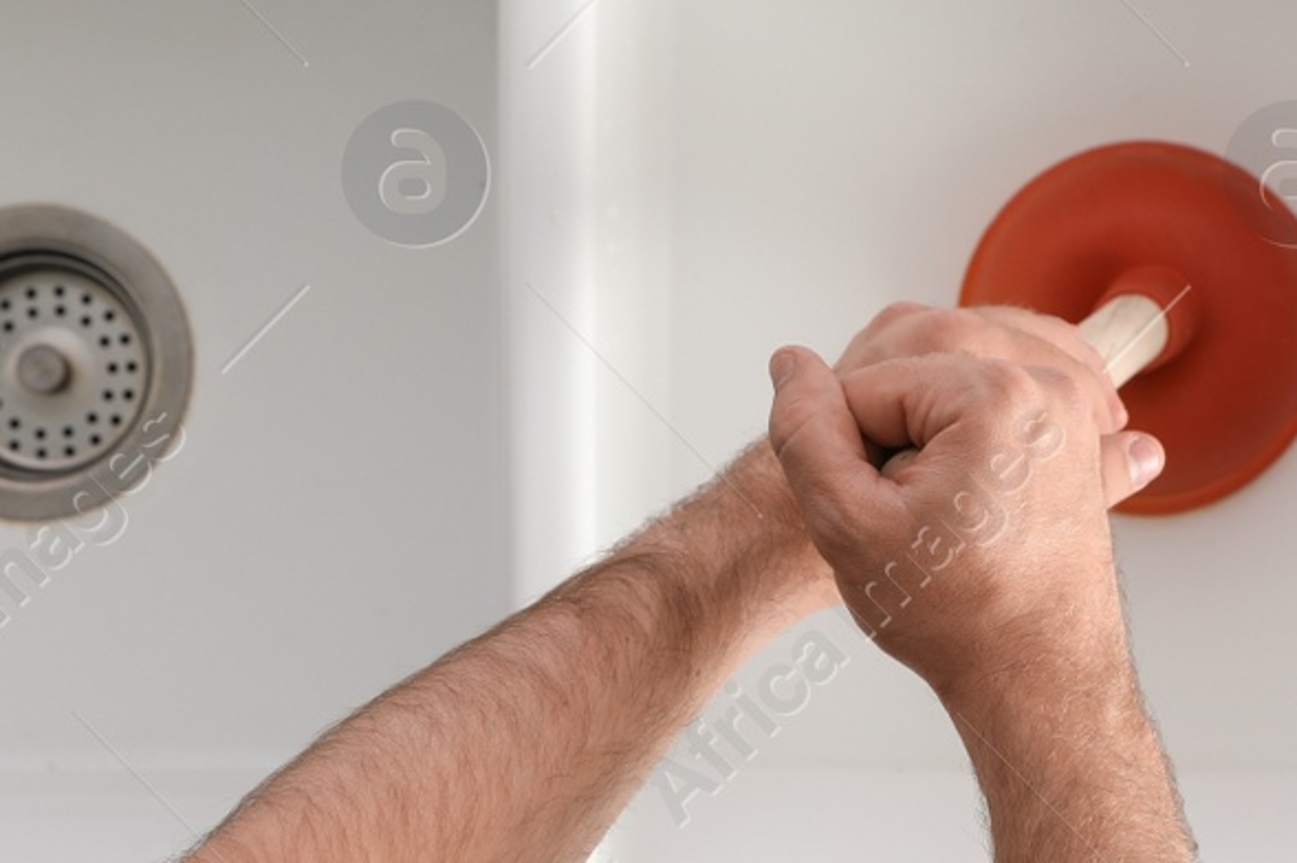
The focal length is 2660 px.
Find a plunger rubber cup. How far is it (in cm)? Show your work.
Position in the image: (1201, 291)
Opposite edges: (1062, 161), (1295, 439)
Span in the image = √((1295 - 1062)² + (439 - 161)²) = 363 px
Physical span ≈ 12.6 cm
Depth = focal length × physical span / span in the image = 2660 × 12.6 / 363 = 92.3 cm
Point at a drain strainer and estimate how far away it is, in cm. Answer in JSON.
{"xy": [34, 362], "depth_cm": 94.2}
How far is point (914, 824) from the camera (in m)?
0.912
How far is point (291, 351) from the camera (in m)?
0.937
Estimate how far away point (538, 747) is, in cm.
76.7
